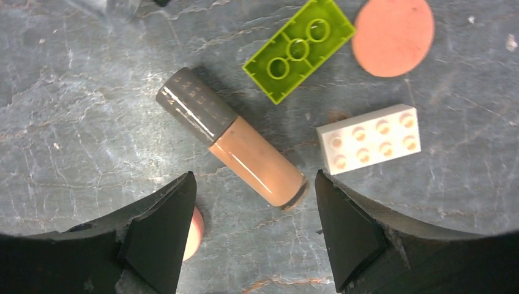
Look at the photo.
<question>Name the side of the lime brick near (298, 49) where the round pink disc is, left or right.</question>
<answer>right</answer>
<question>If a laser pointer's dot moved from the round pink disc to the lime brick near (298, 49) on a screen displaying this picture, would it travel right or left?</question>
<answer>left</answer>
